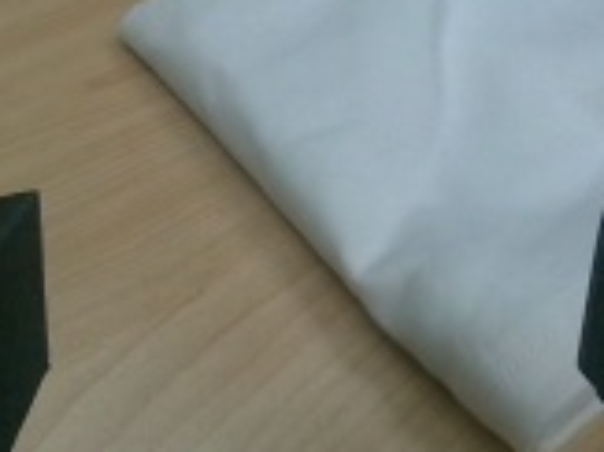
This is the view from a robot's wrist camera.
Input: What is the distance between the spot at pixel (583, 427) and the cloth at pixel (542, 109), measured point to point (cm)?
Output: Best guess: 8.9 cm.
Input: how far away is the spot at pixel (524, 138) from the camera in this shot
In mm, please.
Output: It's about 224 mm away.
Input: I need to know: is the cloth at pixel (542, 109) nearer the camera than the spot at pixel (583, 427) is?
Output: No
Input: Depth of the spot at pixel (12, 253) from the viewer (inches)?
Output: Approximately 3.5 in.
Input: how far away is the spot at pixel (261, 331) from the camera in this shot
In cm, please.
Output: Approximately 20.2 cm.
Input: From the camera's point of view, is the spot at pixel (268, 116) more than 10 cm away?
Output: Yes
